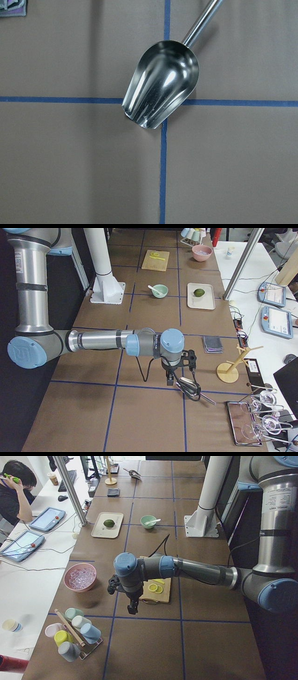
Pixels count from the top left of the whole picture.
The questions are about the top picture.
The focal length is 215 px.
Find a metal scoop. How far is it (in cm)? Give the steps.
Position in the image: (161, 86)
Endpoints: (148, 49), (198, 70)
Apparent size = sqrt((198 - 148)^2 + (70 - 49)^2) = 54 px
Real size: about 8.5 cm
Depth = focal length * real size / apparent size = 215 * 8.5 / 54 = 33.8 cm
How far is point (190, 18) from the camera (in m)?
0.374
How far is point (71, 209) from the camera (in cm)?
37.5
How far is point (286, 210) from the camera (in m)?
0.350
